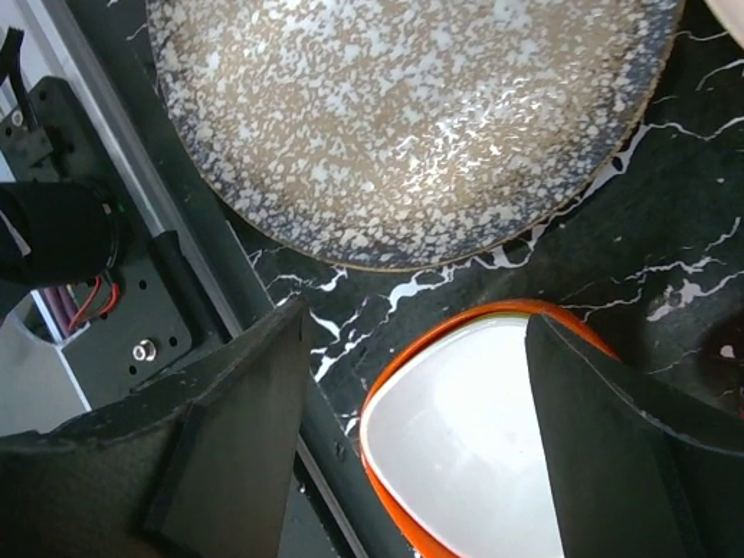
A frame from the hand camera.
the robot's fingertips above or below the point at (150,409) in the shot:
Above.
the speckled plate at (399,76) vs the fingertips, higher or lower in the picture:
Higher.
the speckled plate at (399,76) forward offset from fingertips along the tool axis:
16.4 cm.
